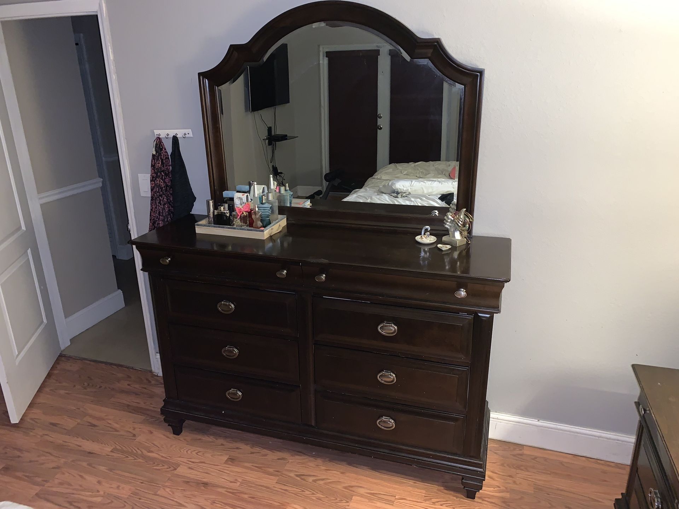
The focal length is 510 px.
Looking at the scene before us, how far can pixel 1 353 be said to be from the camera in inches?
98.2

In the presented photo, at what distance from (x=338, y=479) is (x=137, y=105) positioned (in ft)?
6.76

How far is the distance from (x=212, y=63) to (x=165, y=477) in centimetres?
190

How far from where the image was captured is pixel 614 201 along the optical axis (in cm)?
206

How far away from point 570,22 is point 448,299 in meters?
1.14

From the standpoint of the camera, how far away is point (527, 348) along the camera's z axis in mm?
2354

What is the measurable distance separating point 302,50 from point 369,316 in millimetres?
1179

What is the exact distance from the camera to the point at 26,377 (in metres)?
2.76

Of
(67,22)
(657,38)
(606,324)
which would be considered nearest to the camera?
(657,38)

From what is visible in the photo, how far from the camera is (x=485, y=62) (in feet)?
6.71

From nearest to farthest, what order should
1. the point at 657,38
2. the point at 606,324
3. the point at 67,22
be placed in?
the point at 657,38
the point at 606,324
the point at 67,22

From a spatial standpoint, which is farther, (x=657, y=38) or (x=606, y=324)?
(x=606, y=324)

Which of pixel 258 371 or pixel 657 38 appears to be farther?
pixel 258 371

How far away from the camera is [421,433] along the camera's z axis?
212 cm

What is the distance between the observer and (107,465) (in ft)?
7.71

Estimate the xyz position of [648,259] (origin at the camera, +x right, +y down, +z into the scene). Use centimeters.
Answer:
(126, 2, 209)

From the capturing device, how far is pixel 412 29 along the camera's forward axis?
209 cm

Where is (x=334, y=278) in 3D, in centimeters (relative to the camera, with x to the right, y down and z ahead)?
(-2, 9, 197)

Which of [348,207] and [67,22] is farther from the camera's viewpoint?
[67,22]

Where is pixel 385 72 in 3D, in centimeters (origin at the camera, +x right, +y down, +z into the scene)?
(19, -76, 214)

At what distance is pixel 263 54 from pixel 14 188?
1.63m

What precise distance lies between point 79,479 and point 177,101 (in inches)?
71.3

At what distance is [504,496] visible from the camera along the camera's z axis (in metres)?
2.16
